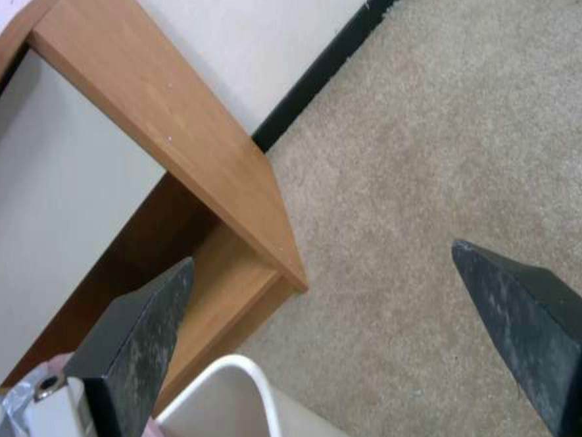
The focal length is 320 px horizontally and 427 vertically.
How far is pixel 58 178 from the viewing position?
358mm

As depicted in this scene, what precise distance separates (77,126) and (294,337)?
380 mm

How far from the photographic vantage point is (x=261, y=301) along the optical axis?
0.580 m

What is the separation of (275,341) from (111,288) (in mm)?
404

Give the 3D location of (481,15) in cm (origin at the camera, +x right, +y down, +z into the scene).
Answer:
(34.6, -27.7, 57.2)

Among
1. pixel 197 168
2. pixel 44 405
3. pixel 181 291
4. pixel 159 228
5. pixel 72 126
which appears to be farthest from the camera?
pixel 159 228

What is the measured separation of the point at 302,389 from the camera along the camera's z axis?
1.626 feet

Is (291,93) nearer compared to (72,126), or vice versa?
(72,126)

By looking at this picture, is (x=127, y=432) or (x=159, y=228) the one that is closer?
(x=127, y=432)

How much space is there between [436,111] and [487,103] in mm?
79

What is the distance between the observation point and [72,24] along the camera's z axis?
348mm

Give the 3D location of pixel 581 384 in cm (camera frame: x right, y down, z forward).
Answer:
(6.5, 2.8, 6.9)

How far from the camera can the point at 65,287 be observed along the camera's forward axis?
428 mm

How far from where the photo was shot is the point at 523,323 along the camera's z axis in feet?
0.274

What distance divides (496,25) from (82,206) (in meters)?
0.667

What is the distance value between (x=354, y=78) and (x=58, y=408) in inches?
29.09

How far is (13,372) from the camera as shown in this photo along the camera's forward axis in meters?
0.471

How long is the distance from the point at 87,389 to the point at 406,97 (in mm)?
629

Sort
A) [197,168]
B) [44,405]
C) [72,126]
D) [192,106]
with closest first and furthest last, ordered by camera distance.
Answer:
[44,405] < [72,126] < [197,168] < [192,106]

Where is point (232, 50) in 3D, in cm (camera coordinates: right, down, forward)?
(-12.6, -27.3, 70.1)

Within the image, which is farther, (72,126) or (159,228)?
(159,228)

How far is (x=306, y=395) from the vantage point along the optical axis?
48.8 centimetres

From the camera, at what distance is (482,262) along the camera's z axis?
103mm
